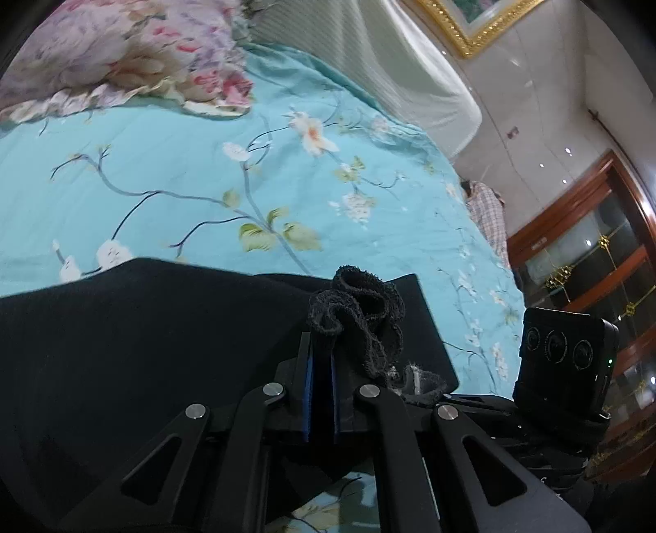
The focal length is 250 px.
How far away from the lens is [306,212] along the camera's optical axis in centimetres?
25.9

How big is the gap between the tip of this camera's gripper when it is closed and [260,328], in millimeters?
36

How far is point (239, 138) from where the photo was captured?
9.81 inches

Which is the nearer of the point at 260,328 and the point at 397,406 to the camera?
the point at 397,406

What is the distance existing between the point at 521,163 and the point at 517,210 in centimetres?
40.8

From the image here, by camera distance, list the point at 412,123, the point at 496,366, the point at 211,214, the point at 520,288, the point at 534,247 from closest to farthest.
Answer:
1. the point at 211,214
2. the point at 496,366
3. the point at 412,123
4. the point at 534,247
5. the point at 520,288

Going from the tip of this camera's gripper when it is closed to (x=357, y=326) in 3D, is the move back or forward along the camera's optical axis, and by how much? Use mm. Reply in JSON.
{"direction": "back", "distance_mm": 30}

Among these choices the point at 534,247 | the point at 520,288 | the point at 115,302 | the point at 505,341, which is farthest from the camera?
the point at 520,288

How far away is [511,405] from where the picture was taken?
13.4cm

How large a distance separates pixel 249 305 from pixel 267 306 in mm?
11

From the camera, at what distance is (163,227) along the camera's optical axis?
15.5cm

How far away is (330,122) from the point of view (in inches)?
16.10

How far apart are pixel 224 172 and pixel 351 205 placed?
0.17 meters

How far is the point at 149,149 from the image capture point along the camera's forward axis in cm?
16.8

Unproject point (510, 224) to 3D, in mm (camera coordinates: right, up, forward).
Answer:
(1530, 416, 1609)

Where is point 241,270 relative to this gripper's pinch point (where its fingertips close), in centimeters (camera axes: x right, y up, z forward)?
(-5.9, 3.9, 5.0)

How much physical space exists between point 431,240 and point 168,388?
1.372 feet

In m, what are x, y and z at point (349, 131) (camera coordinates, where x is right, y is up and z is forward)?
(0.055, 0.289, 0.446)

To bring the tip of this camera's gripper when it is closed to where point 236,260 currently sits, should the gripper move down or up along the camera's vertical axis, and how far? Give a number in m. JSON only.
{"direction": "up", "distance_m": 0.046}

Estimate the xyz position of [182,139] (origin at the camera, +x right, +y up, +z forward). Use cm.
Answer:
(-13.9, 13.5, 19.7)

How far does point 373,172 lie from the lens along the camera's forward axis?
41.2 centimetres

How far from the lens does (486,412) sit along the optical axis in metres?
0.13

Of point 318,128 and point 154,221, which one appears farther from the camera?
point 318,128

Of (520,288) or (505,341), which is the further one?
(520,288)

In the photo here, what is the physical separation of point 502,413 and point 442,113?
0.83 m

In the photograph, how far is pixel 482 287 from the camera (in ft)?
1.51

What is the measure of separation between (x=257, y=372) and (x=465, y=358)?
0.925 ft
